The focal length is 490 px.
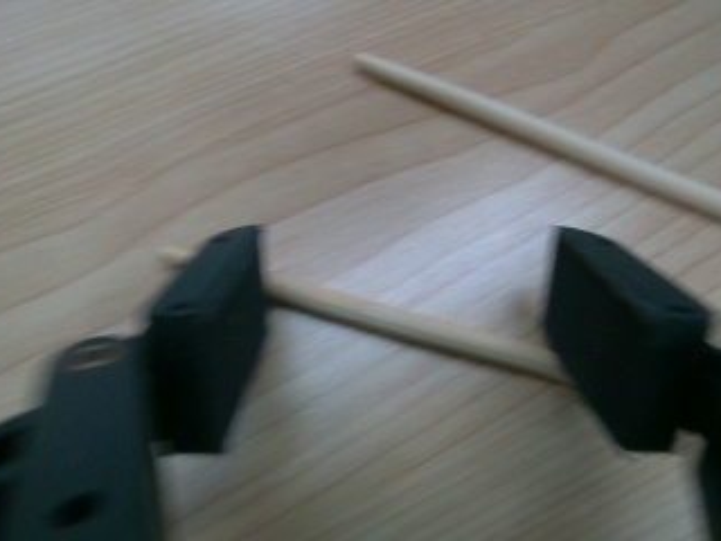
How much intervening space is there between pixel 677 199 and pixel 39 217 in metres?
0.155

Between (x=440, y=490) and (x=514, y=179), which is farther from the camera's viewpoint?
(x=514, y=179)

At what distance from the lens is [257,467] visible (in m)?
0.098

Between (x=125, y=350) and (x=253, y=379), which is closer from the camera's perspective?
(x=125, y=350)

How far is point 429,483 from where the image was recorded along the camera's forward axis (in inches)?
3.81

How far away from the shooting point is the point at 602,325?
0.075 m

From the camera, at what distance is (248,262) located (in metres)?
0.082

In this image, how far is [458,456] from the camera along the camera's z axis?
0.099 metres

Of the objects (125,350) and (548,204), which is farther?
(548,204)

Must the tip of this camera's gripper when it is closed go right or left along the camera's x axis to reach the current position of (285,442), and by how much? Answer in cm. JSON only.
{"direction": "left", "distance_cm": 2.9}

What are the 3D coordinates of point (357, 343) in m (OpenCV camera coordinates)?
(-0.001, 0.016, 0.107)

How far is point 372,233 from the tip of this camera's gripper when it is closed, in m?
0.016

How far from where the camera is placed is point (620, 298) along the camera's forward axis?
7.0 cm

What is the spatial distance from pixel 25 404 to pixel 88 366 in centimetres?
5.3

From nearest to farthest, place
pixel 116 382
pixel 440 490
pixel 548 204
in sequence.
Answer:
1. pixel 116 382
2. pixel 440 490
3. pixel 548 204

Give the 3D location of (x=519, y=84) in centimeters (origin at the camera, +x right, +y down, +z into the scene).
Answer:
(4.3, -5.1, 13.1)

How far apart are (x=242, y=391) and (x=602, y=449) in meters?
0.073

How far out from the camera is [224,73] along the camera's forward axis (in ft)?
0.438

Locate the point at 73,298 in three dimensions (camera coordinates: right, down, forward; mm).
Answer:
(-64, 6, 112)

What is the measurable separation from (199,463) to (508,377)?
0.066 m

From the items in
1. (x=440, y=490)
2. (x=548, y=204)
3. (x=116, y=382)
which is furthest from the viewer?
(x=548, y=204)

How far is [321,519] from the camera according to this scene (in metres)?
0.095

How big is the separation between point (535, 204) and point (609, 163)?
2.2 cm

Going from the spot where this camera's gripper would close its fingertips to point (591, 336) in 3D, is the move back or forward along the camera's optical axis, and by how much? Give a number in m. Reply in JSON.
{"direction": "back", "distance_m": 0.033}

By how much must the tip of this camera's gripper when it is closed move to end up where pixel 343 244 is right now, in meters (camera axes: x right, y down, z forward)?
(-0.017, -0.008, 0.004)

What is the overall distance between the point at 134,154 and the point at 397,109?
0.224ft

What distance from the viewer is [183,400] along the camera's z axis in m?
0.069
